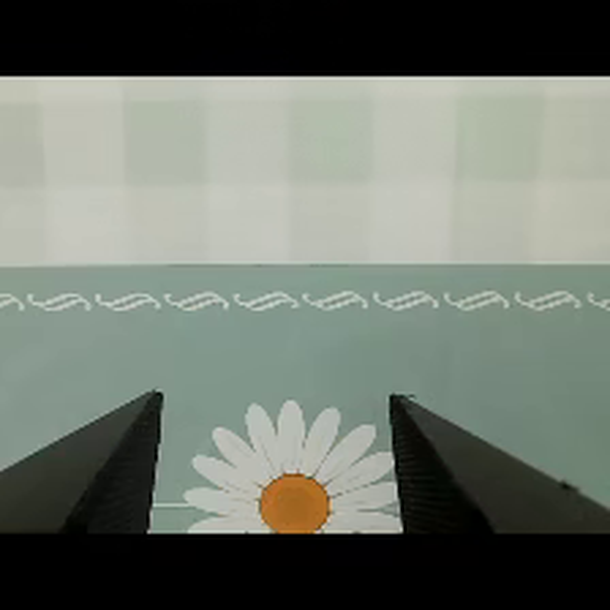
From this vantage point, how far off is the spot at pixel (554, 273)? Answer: The spot at pixel (554, 273) sits about 318 mm away.
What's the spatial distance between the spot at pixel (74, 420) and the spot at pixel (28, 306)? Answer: Straight line: 64 mm.
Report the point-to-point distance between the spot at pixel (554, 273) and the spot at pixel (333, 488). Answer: 156 mm or so.
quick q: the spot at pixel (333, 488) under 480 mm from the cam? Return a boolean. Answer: True
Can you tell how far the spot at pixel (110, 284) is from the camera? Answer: Depth: 325 mm.
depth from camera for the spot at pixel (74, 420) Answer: I'd say 342 mm.
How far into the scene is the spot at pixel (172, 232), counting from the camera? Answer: Maybe 319 mm.
